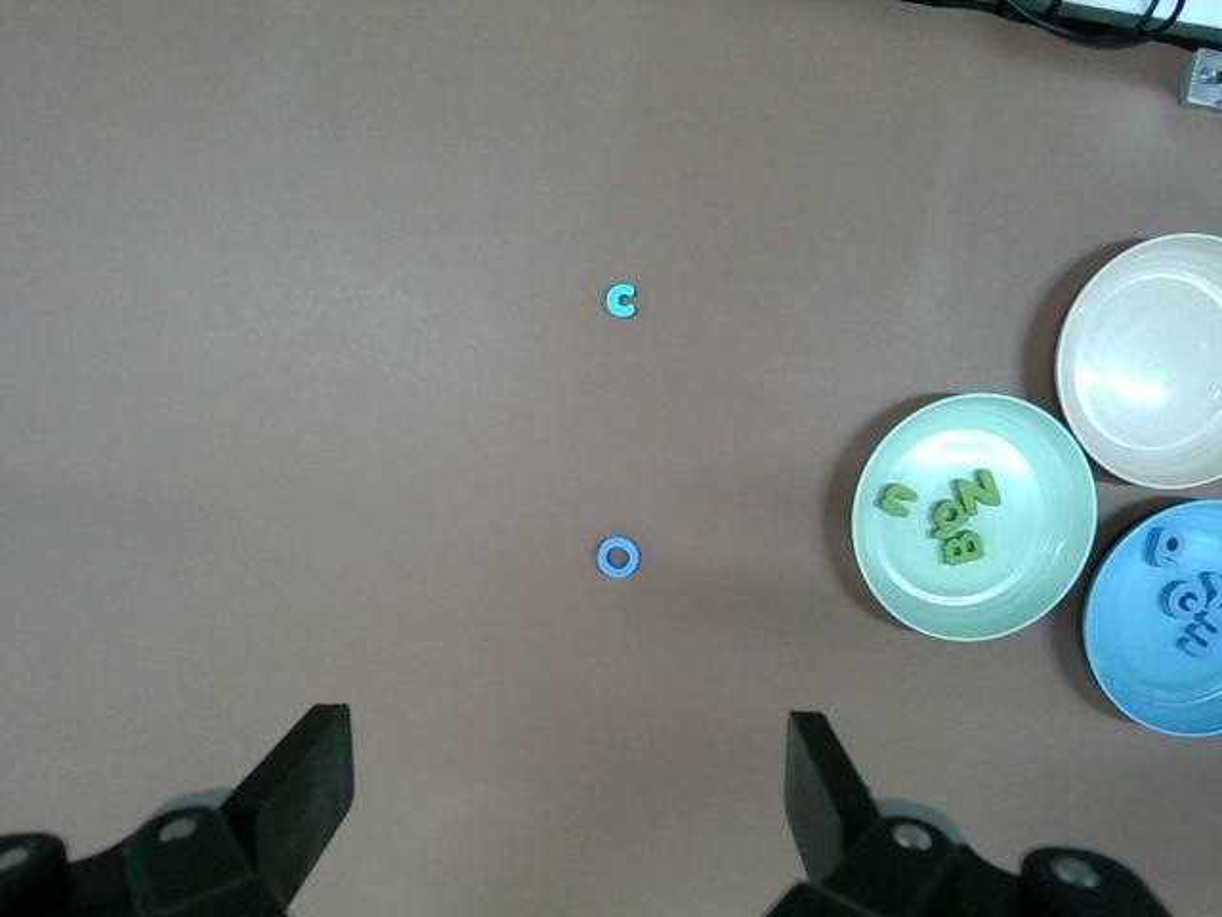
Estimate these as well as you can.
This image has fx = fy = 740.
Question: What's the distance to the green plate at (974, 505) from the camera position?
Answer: About 59.3 cm

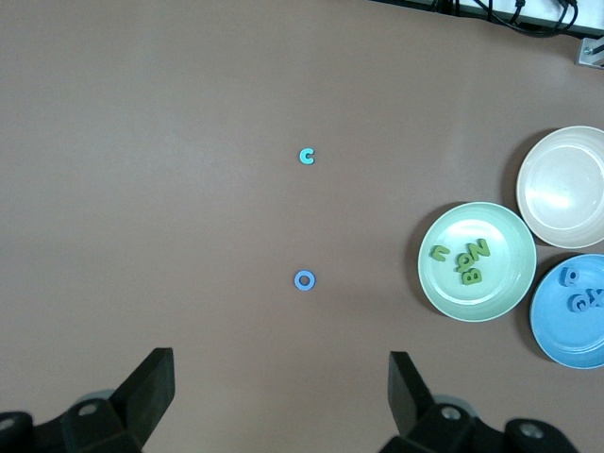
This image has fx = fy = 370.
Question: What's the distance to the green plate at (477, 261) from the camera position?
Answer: About 60.9 cm

